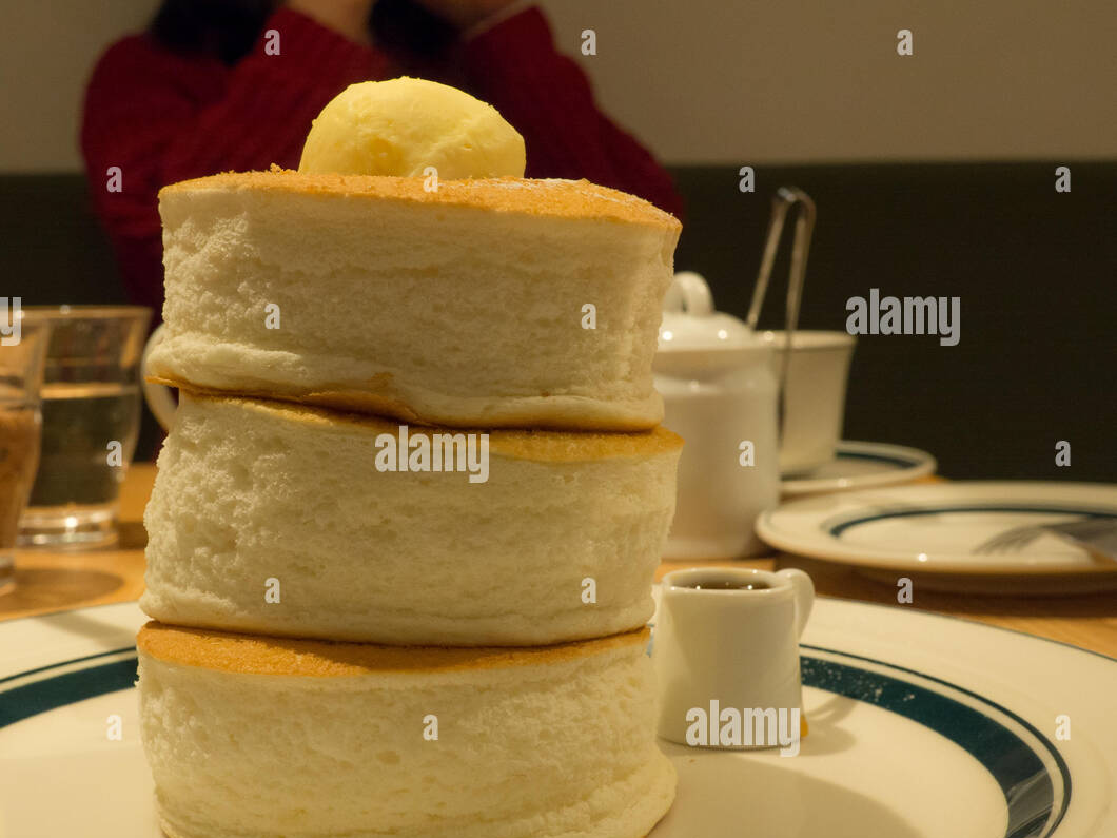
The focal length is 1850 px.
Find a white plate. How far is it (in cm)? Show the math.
Pixel: (861, 469)
Edges: (780, 483), (934, 459)
Apparent size = √((934 - 780)² + (483 - 459)²) = 156 px
True size ≈ 6.5 cm
Distance = focal length × true size / apparent size = 1850 × 6.5 / 156 = 77.1 cm
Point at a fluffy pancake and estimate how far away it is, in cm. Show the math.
Pixel: (400, 528)
Edges: (145, 520), (664, 537)
Apparent size = √((664 - 145)² + (537 - 520)²) = 519 px
True size ≈ 11.8 cm
Distance = focal length × true size / apparent size = 1850 × 11.8 / 519 = 42.1 cm
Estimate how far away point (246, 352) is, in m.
0.423
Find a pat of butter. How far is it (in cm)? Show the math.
Pixel: (412, 135)
Edges: (310, 129), (522, 137)
Apparent size = √((522 - 310)² + (137 - 129)²) = 212 px
True size ≈ 5.0 cm
Distance = focal length × true size / apparent size = 1850 × 5.0 / 212 = 43.6 cm
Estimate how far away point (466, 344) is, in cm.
41.8
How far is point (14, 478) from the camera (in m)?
0.605
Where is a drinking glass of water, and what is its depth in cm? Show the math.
Pixel: (84, 423)
Edges: (67, 546), (101, 308)
Apparent size = √((101 - 67)² + (546 - 308)²) = 240 px
True size ≈ 8.5 cm
Distance = focal length × true size / apparent size = 1850 × 8.5 / 240 = 65.5 cm
